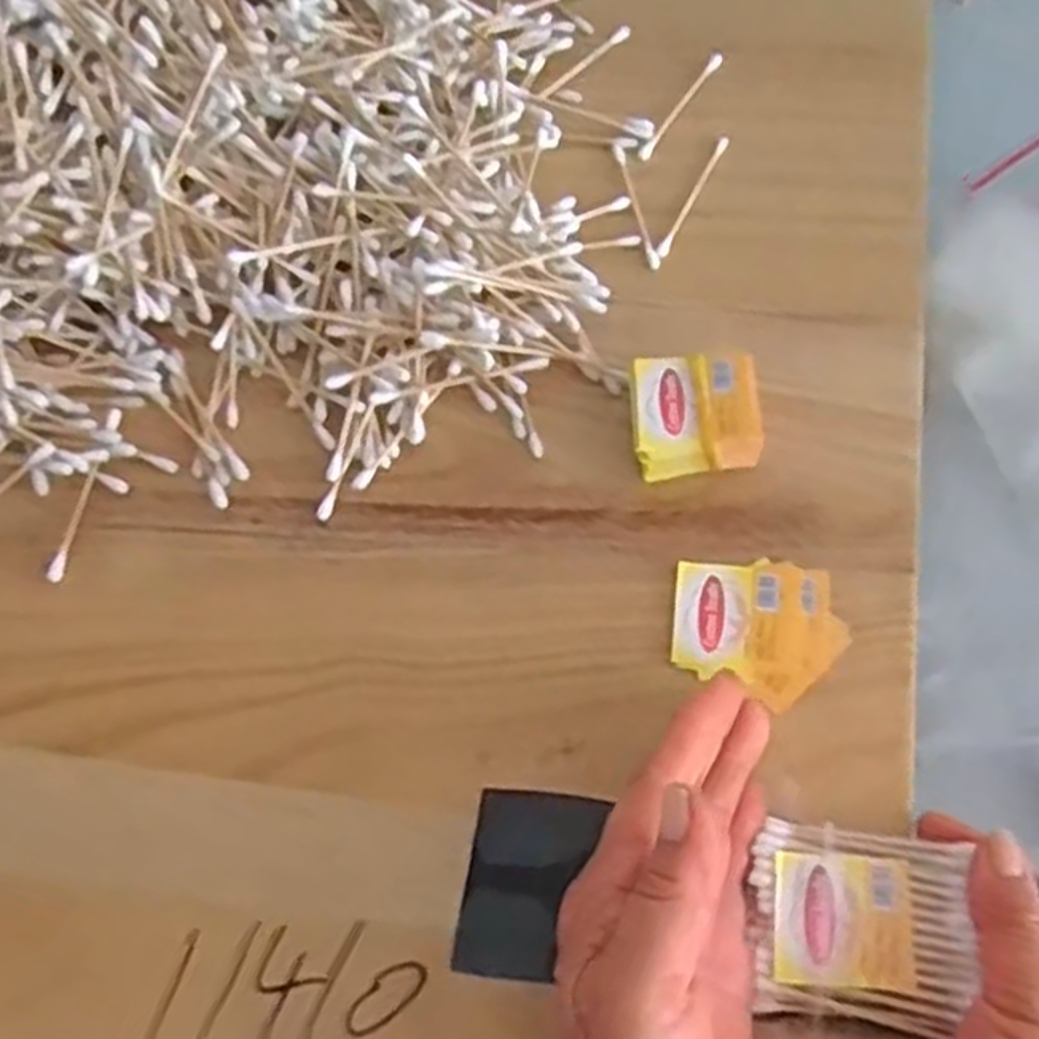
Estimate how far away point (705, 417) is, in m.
0.41
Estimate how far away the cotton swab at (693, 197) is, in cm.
48.2
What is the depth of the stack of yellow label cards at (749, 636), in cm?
39.3
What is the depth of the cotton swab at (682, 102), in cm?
50.6
